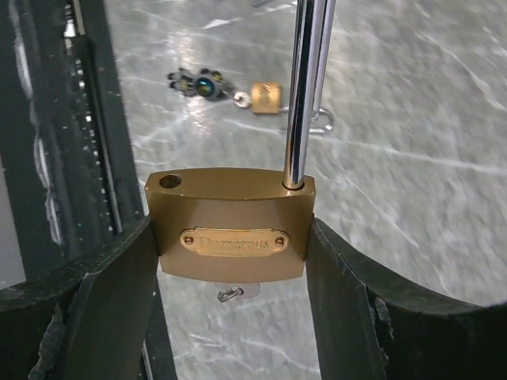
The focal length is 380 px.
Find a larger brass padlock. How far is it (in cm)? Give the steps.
Pixel: (229, 225)
Edges: (154, 225), (309, 225)
Size in pixels = 309 − 154 = 155 px
Actual size ≈ 5.4 cm
Depth = focal length × actual size / size in pixels = 380 × 5.4 / 155 = 13.2 cm
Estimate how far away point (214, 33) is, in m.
0.387
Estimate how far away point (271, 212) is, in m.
0.126
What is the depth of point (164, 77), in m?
0.397
